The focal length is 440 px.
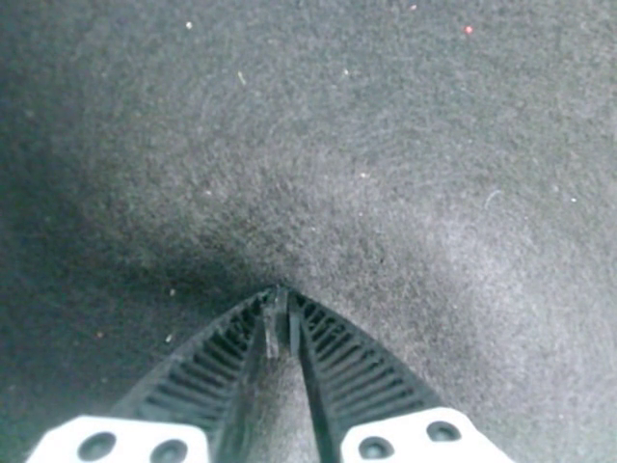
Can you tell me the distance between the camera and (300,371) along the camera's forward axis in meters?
0.14

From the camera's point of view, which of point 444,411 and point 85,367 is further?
point 85,367

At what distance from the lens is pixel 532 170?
14.1 centimetres

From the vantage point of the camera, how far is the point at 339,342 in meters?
0.11

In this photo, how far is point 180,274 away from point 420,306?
7.7cm

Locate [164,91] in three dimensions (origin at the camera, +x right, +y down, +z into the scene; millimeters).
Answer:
(-40, -38, 125)

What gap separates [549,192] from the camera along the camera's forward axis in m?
0.14

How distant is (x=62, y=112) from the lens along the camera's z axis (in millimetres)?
121

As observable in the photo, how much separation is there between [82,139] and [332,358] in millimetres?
90

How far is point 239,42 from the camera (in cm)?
12.5

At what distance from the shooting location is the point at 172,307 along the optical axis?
0.13 metres

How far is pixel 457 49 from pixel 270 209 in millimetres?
74

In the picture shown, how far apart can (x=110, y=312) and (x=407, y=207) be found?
0.10 metres

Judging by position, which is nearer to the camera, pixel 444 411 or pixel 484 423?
pixel 444 411

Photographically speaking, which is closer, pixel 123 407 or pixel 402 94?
pixel 123 407

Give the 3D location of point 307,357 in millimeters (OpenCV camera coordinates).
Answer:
(1, 35, 115)

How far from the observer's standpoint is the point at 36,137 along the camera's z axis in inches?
4.75

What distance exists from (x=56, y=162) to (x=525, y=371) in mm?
160

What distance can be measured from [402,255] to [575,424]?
0.276 feet

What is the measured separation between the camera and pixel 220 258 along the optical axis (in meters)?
0.13

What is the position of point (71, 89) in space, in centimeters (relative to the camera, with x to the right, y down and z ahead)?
(-6.3, -3.7, 12.0)
